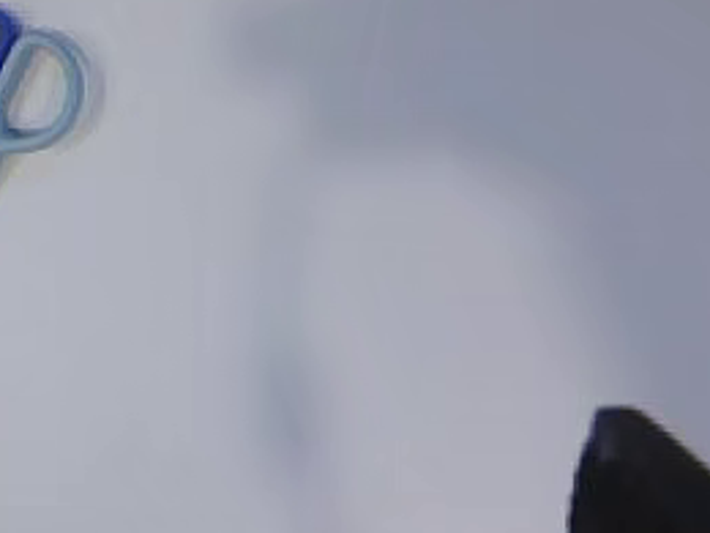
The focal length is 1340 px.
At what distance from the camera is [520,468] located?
1.193 ft

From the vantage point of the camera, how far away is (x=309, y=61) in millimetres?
370

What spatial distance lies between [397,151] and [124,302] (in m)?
0.09

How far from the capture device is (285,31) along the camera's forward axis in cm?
37.1

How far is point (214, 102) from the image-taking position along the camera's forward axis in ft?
1.23

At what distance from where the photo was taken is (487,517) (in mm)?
365

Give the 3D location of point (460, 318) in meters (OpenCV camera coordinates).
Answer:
(0.028, 0.014, 0.365)

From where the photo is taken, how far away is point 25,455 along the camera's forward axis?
38.0cm

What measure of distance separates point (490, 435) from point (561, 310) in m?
0.04

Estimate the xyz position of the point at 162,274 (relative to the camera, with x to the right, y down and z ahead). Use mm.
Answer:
(-54, 2, 375)

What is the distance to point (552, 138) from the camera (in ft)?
1.19

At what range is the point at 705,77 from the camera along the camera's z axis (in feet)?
1.17

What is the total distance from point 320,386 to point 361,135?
0.229 ft

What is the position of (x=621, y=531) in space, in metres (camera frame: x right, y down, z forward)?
(0.020, 0.020, 0.106)

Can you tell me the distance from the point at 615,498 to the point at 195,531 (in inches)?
11.05

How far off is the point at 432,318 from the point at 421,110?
0.186 ft

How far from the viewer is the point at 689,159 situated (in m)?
0.36
